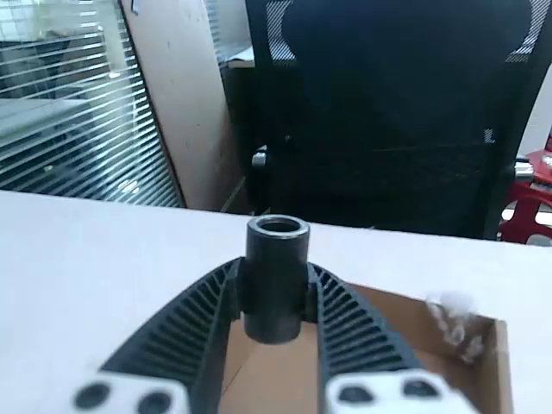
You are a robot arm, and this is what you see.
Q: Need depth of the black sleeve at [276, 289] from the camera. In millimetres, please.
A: Maybe 119 millimetres.
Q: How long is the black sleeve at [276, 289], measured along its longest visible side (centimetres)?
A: About 4.2 centimetres.
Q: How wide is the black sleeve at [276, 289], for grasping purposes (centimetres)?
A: It's about 2.0 centimetres across.
